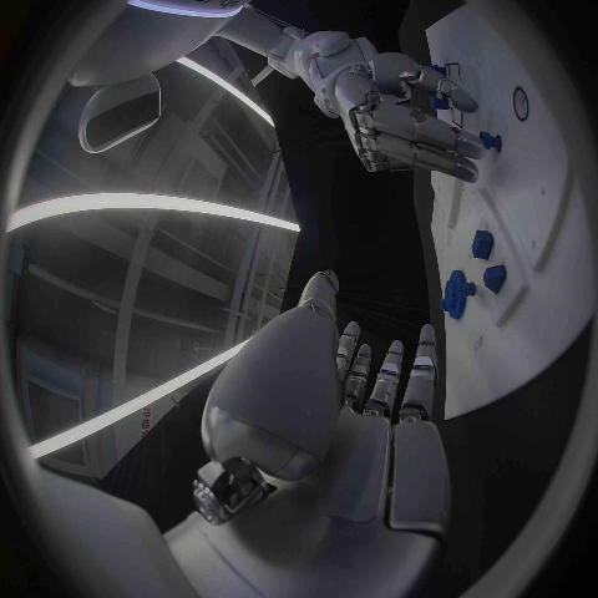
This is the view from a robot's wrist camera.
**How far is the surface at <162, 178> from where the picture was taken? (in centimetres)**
about 146.5 cm

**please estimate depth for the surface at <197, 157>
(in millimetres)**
about 1794 mm

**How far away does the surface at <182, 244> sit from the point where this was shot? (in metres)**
about 1.786 m

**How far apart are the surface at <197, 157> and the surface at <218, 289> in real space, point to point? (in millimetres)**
about 1597 mm

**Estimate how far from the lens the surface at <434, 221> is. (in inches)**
about 11.6 in

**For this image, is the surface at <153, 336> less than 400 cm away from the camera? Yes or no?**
yes

